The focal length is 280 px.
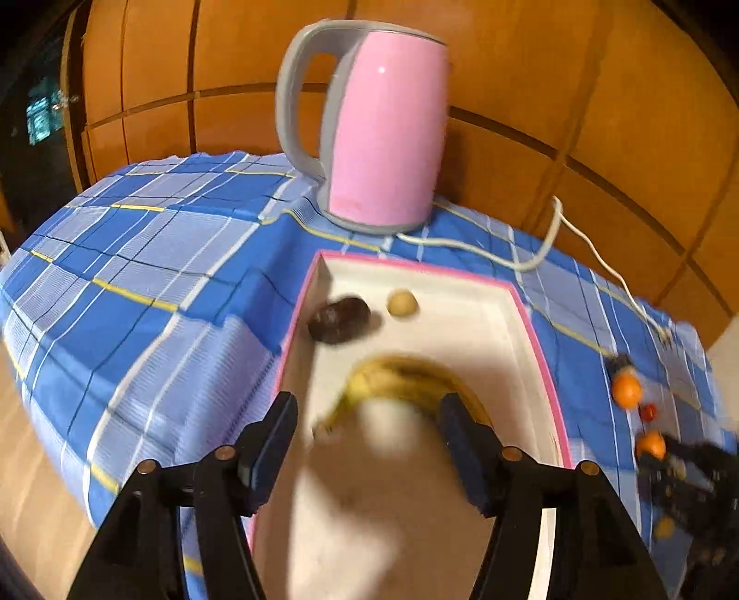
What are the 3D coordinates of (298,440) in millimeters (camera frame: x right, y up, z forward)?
(-42, -72, 158)

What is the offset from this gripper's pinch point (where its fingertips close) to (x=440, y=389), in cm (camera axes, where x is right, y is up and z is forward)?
(4.5, -0.7, 3.7)

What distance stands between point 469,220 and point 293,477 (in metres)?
0.391

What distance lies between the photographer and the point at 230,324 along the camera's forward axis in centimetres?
17.9

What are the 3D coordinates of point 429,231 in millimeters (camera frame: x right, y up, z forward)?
(79, 113, 339)

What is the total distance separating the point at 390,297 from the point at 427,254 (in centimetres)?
10.8

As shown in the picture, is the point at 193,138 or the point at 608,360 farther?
the point at 193,138

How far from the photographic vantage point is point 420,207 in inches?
12.28

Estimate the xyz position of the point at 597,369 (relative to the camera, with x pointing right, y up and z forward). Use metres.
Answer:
(0.268, -0.056, 0.246)

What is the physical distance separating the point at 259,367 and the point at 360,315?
78mm

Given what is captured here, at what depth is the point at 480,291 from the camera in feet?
0.826

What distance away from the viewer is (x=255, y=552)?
0.092 metres

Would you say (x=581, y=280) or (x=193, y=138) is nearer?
(x=581, y=280)

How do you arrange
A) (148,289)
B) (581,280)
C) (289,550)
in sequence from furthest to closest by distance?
(581,280)
(148,289)
(289,550)

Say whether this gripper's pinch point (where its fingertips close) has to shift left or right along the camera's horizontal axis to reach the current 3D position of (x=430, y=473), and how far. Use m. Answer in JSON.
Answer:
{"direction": "right", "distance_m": 0.039}

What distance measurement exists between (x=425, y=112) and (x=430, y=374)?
0.245m

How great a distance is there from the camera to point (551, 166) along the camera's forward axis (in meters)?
0.338

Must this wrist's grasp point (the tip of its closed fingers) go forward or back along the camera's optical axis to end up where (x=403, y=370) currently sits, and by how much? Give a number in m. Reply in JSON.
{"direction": "forward", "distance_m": 0.044}

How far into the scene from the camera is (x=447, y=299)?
257 mm

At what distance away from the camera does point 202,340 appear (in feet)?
0.643

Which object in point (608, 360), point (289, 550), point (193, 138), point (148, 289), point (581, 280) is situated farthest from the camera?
point (193, 138)

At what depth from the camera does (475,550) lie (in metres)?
0.120

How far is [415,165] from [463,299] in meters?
0.149

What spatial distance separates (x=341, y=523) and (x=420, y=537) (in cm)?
4.7

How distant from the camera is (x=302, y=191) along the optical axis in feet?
1.132

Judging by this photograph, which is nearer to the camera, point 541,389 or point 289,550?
point 289,550

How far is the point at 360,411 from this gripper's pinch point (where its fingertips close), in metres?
0.052
